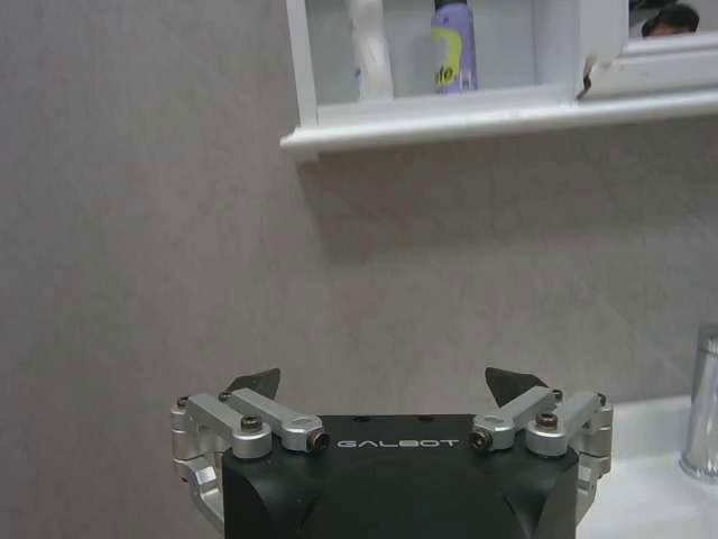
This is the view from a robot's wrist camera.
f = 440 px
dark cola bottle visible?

No.

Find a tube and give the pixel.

(x=370, y=51)

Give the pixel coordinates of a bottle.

(x=454, y=46)

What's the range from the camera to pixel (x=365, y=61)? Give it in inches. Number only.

17.7

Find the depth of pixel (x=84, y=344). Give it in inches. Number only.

21.6

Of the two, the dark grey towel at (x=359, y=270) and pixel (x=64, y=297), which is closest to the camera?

No dark grey towel visible.

